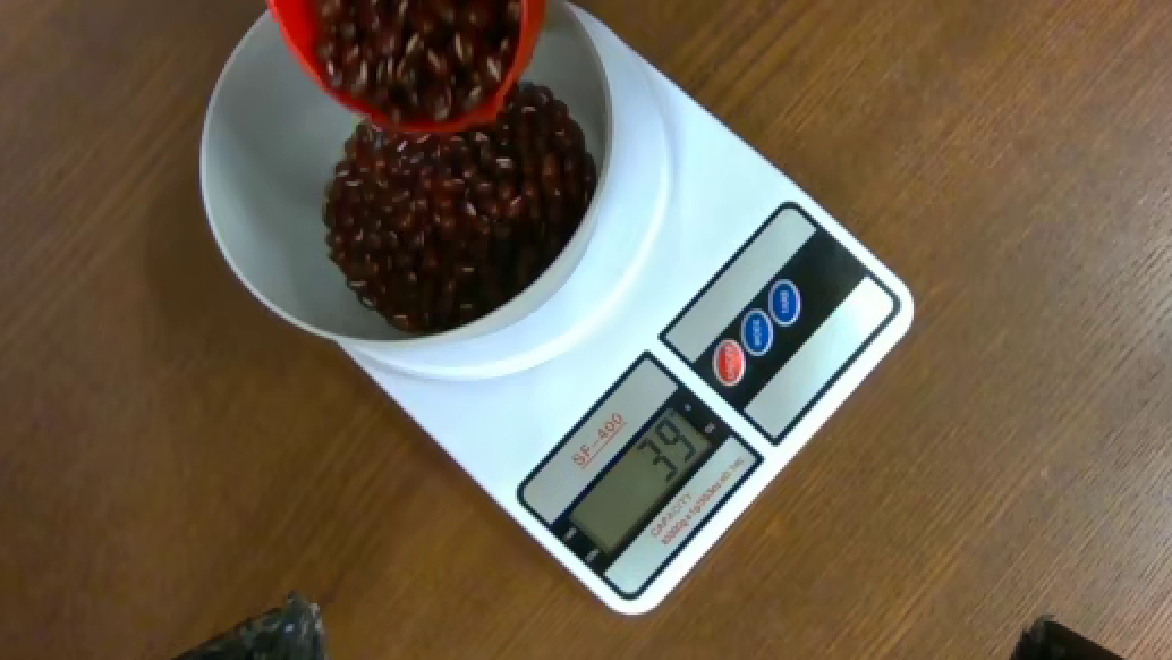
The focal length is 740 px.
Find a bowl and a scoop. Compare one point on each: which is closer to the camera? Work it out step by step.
Bowl: pixel (259, 202), depth ≈ 22.2 cm
Scoop: pixel (418, 44), depth ≈ 15.7 cm
Depths: 15.7 < 22.2
Closer to the camera: scoop
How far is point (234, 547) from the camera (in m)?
0.281
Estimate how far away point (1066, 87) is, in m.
0.281
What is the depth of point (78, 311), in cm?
30.1
